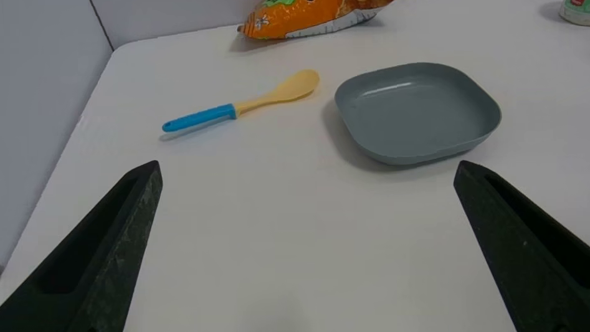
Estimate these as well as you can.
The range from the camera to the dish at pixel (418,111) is 40.0 centimeters.
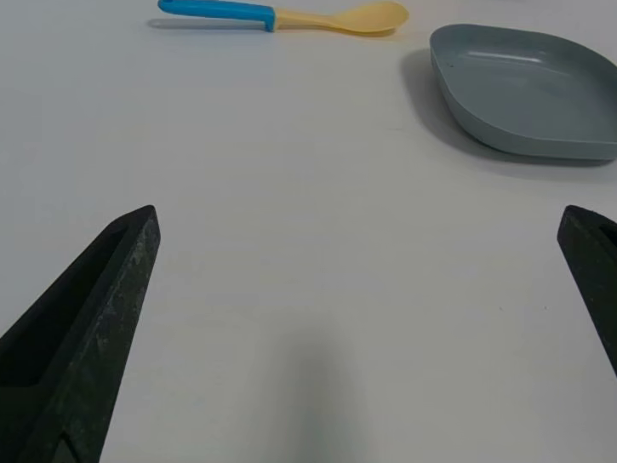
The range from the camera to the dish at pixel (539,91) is 36.7 centimeters.
